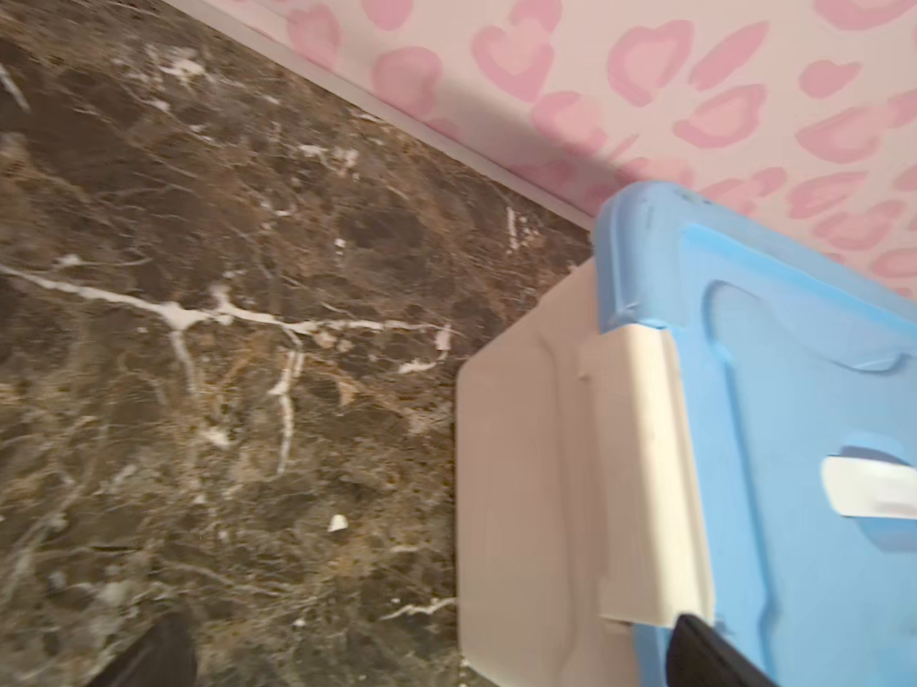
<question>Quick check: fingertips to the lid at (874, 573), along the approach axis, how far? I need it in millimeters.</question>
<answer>About 89 mm along the axis.</answer>
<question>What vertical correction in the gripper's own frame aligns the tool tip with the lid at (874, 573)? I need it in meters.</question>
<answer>Move the gripper 0.086 m down.</answer>
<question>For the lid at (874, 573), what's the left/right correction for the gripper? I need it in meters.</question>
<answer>0.199 m to the right, more or less.</answer>
